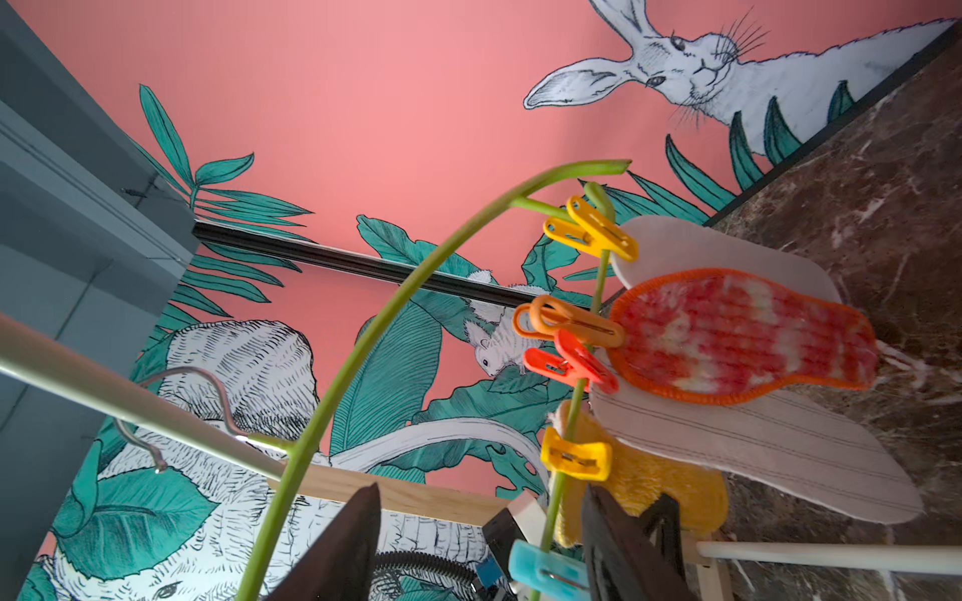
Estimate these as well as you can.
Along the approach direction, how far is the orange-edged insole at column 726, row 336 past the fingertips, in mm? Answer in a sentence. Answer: To be level with the orange-edged insole at column 726, row 336, the gripper must still advance 108 millimetres.
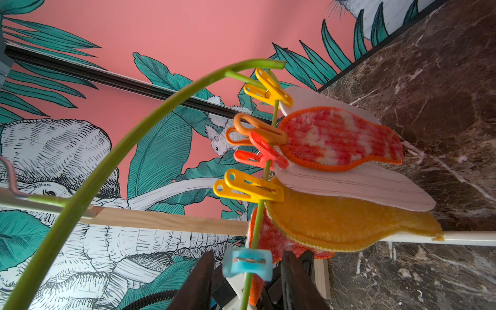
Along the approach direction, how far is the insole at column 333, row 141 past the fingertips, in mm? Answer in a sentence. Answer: To be level with the insole at column 333, row 141, the gripper must still advance 129 millimetres.
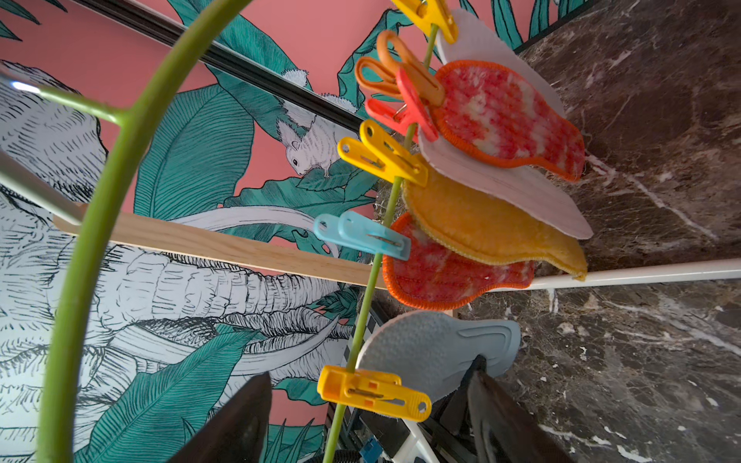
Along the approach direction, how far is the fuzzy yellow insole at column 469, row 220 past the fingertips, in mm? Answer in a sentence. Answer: To be level with the fuzzy yellow insole at column 469, row 220, the gripper must still advance 96 millimetres.
